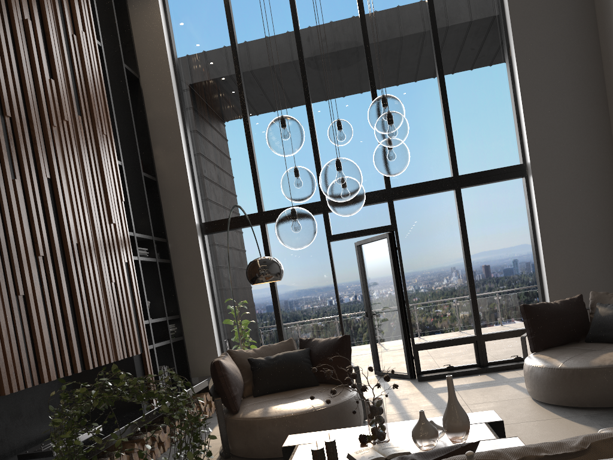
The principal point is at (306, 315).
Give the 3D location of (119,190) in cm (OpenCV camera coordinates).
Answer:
(-197, -132, 552)

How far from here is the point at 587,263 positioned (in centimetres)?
635

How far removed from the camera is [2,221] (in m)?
3.69

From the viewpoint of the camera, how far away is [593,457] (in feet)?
4.83

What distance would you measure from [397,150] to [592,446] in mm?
2310

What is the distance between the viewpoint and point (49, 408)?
3.88ft

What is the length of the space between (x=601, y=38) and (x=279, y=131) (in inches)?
203

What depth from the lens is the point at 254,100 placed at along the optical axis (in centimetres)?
703

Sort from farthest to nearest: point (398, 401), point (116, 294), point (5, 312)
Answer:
point (398, 401) > point (116, 294) > point (5, 312)

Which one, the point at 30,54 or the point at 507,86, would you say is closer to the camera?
the point at 30,54

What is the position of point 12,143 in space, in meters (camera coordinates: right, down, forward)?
(-2.19, -1.28, 3.91)

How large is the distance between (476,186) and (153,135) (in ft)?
14.1

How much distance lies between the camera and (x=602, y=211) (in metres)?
6.29

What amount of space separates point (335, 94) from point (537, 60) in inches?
97.0

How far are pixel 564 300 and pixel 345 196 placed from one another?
366 centimetres

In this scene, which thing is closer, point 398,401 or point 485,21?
point 398,401

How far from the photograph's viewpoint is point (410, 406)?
5.51 m

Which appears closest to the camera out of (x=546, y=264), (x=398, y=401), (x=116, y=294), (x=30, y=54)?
(x=30, y=54)

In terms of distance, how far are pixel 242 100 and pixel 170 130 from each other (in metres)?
1.03

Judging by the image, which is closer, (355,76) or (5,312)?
(5,312)

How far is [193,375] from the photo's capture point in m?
7.11

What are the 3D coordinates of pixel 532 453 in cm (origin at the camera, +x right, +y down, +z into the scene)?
(66, 40, 154)

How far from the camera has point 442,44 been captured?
21.9 ft
